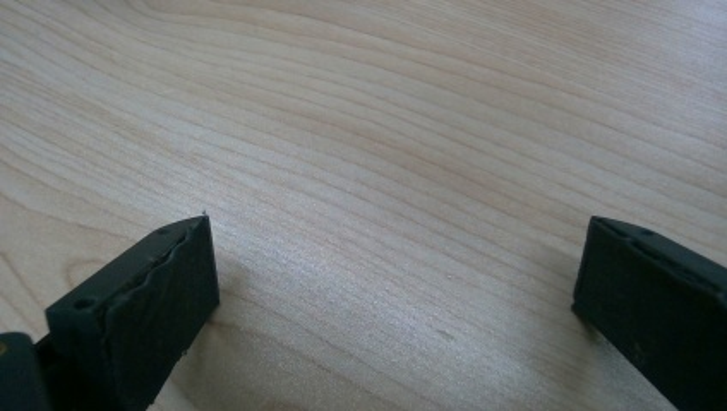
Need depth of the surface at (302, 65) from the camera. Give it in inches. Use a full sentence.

From where the picture was taken, the surface at (302, 65) is about 5.2 inches away.

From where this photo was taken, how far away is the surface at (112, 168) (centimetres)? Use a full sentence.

The surface at (112, 168) appears at a camera distance of 11.4 centimetres.

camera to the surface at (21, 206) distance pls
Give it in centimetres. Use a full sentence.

From where the picture was taken, the surface at (21, 206) is about 10.9 centimetres away.

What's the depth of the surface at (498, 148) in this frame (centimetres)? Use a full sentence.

The depth of the surface at (498, 148) is 11.6 centimetres.

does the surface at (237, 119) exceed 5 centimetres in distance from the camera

yep

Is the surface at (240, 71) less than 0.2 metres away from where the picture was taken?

yep

